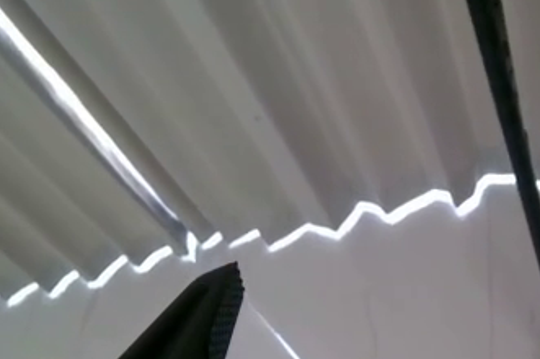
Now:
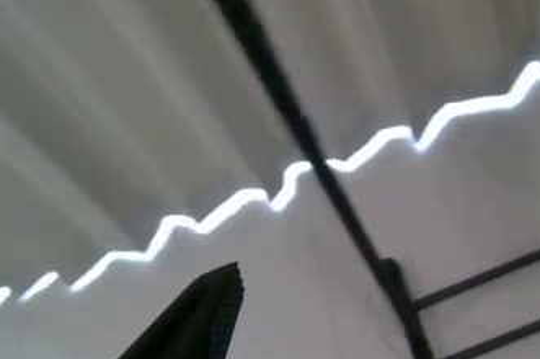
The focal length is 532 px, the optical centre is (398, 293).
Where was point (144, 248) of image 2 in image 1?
[336, 227]
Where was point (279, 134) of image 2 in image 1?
[481, 142]
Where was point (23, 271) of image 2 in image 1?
[236, 223]
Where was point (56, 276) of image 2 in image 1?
[258, 234]
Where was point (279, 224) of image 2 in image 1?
[459, 229]
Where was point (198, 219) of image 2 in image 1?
[387, 210]
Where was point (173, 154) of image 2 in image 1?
[381, 145]
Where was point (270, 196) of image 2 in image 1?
[456, 201]
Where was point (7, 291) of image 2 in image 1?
[220, 236]
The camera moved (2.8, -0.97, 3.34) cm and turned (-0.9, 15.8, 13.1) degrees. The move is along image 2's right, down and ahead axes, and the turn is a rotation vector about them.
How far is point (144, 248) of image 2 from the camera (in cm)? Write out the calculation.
Match in image 1: (336, 227)
Lens distortion: small
With the camera's turn undone = (336, 227) rotated by (0.9, -15.8, -13.1) degrees = (163, 248)
Shift in x = 163 − 144 = 19 px
Pixels from centre = 163 − 398 = -235 px
Depth = (focal length × move right − pixels from centre × move ahead) ÷ shift = (532 × 2.8 − (-235) × 3.34) ÷ 19 = (1489.6 − (-784.9)) ÷ 19 = 2274.5 ÷ 19 = 119.7 cm
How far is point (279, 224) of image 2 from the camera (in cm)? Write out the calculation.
Match in image 1: (459, 229)
Lens distortion: small
With the camera's turn undone = (459, 229) rotated by (0.9, -15.8, -13.1) degrees = (295, 224)
Shift in x = 295 − 279 = 16 px
Pixels from centre = 295 − 398 = -103 px
Depth = (focal length × move right − pixels from centre × move ahead) ÷ shift = (532 × 2.8 − (-103) × 3.34) ÷ 16 = (1489.6 − (-344.02)) ÷ 16 = 1833.62 ÷ 16 = 114.6 cm
